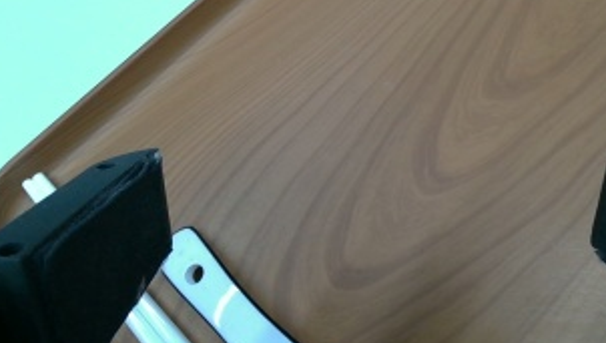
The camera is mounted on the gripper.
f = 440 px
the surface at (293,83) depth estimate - 7.0 in.
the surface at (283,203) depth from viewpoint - 6.3 in.
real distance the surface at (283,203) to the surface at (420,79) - 2.9 in.
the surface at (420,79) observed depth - 6.7 in.
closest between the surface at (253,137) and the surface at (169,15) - The surface at (253,137).
